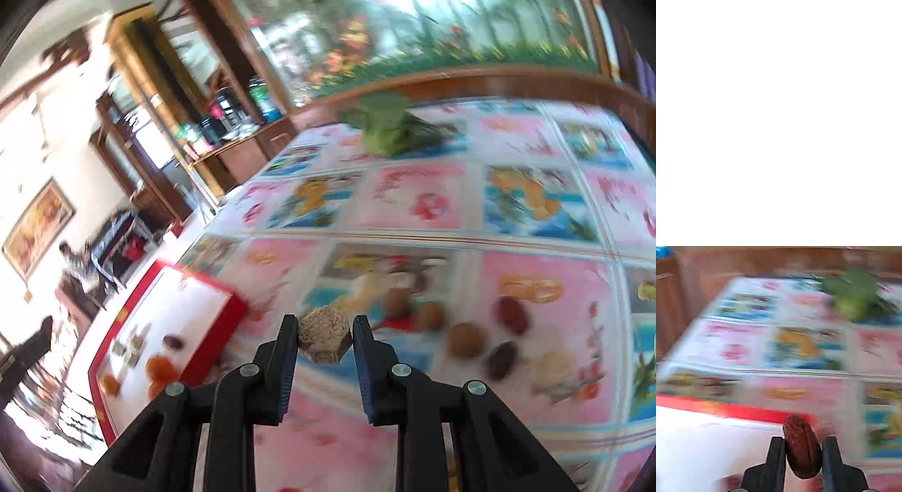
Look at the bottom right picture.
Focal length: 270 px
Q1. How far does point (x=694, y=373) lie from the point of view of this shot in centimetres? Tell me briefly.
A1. 38.6cm, roughly.

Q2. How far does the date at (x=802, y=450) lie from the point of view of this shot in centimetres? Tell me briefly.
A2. 11.3cm, roughly.

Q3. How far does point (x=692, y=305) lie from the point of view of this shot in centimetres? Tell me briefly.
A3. 146.0cm, roughly.

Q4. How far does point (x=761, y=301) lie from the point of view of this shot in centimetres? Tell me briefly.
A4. 57.8cm, roughly.

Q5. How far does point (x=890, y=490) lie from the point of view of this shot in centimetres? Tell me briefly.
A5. 22.6cm, roughly.

